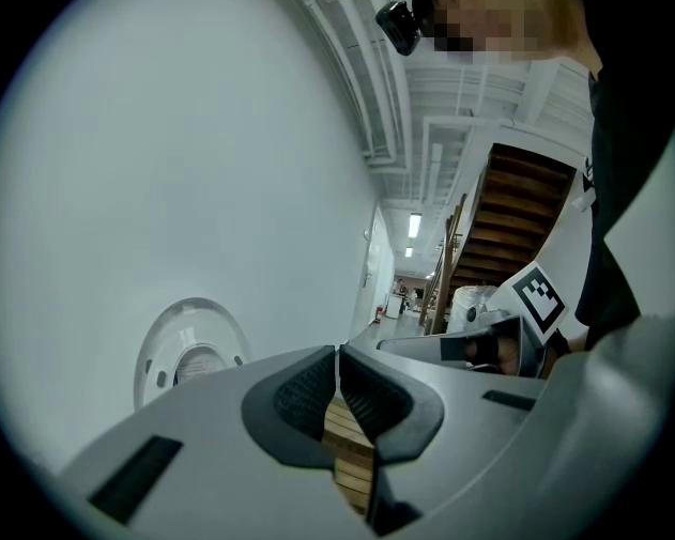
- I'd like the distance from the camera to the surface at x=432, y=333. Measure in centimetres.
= 251.6
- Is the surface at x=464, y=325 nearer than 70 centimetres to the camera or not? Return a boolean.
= False
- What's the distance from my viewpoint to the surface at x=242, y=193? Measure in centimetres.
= 49.8
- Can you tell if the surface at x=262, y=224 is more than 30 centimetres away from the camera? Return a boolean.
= True
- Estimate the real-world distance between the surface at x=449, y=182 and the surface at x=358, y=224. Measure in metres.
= 1.517
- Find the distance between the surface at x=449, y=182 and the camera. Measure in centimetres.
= 181.7
